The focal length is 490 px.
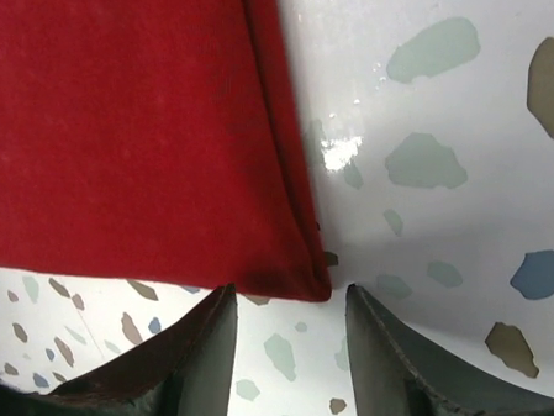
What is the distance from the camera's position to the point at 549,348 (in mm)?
123

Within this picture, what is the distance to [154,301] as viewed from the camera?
0.204 meters

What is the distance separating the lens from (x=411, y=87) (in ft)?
0.373

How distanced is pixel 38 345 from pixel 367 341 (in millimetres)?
244

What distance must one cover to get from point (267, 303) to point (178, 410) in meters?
0.099

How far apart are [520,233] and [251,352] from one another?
0.111 metres

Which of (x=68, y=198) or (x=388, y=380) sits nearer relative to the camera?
(x=388, y=380)

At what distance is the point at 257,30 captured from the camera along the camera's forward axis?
12.5 cm

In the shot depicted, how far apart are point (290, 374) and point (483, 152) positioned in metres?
0.111

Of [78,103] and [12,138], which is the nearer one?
[78,103]

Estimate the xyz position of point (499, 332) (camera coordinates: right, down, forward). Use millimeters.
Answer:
(61, 34, 129)

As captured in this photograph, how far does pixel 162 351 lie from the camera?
9.2 centimetres

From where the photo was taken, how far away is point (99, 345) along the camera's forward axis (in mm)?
246

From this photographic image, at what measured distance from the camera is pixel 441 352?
0.090 m

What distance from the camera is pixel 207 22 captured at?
0.126m

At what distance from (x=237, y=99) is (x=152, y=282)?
9.3cm

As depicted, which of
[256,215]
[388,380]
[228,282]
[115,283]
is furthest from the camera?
[115,283]

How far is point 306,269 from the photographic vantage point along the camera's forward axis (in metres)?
0.148

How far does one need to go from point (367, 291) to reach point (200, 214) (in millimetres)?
59

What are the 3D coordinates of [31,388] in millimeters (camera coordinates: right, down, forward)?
(-164, 120, 320)

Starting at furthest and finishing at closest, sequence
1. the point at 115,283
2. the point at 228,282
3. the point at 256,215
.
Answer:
1. the point at 115,283
2. the point at 228,282
3. the point at 256,215

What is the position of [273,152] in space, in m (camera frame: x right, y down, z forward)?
(-0.001, -0.015, 0.136)

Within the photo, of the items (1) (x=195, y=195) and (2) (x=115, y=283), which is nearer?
(1) (x=195, y=195)
